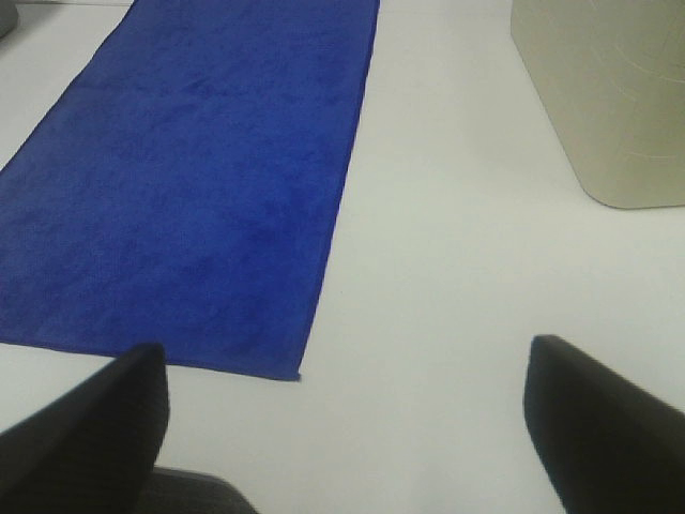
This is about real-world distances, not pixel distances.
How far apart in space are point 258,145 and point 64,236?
0.191m

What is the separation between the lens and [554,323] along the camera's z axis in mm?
394

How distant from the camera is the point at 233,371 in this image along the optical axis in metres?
0.384

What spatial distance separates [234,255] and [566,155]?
31.5cm

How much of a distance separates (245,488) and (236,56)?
46.6 centimetres

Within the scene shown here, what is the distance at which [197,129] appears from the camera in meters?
0.545

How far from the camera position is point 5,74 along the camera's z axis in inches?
24.16

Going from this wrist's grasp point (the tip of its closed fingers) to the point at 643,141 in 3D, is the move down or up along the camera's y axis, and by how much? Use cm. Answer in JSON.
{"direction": "up", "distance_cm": 10.2}

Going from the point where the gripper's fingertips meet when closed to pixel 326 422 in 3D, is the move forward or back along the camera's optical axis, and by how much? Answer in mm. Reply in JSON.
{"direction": "forward", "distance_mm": 238}

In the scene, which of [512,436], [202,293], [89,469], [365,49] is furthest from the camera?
[365,49]

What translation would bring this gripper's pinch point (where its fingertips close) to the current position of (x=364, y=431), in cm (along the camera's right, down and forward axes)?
(1.4, 9.5, 23.4)

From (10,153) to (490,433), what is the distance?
0.506 meters

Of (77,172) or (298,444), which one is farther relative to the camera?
(77,172)

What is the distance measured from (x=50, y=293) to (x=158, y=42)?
34.8cm

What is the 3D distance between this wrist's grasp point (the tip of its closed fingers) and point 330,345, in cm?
27.7

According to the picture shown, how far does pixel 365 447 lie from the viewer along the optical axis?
34.8cm

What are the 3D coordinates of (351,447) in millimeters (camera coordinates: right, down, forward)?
(6, 135, 348)

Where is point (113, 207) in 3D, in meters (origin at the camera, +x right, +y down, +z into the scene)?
(-0.205, -0.028, 0.484)

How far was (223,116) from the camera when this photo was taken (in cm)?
55.5

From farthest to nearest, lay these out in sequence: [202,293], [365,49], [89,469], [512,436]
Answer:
[365,49]
[202,293]
[512,436]
[89,469]

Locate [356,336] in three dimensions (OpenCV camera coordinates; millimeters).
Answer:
(11, 73, 396)

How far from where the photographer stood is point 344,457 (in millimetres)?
345

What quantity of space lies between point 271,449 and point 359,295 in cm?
13.0

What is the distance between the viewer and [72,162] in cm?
52.1

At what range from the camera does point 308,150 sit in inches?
20.44

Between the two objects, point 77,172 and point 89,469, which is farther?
point 77,172
